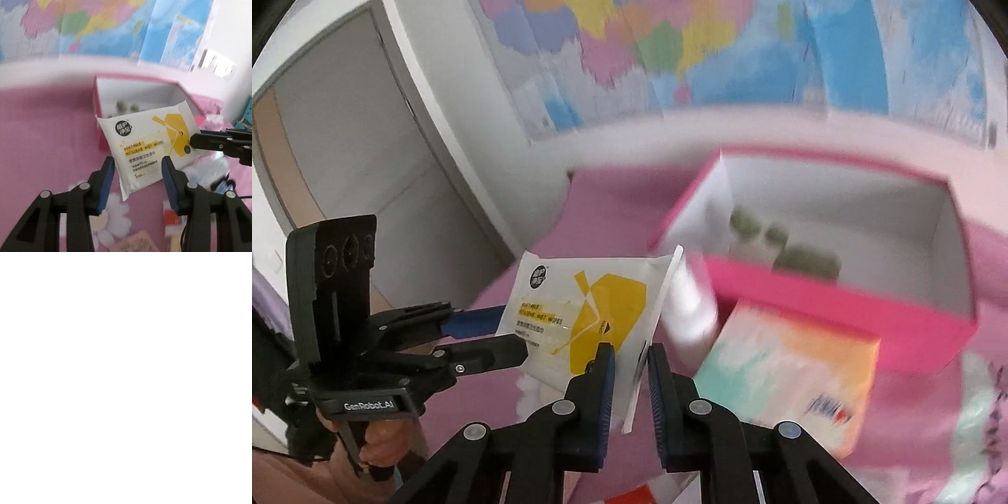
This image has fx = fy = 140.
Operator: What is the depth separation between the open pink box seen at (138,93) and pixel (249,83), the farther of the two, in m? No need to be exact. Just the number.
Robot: 0.12
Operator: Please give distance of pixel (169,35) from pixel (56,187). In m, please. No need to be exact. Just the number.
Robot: 0.50
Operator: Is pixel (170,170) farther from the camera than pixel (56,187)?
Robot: Nope
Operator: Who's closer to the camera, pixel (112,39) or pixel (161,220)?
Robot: pixel (161,220)
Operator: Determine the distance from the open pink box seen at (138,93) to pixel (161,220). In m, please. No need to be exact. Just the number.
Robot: 0.36
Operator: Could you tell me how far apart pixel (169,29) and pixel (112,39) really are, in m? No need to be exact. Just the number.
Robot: 0.18
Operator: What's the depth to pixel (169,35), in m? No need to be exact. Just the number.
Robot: 0.34
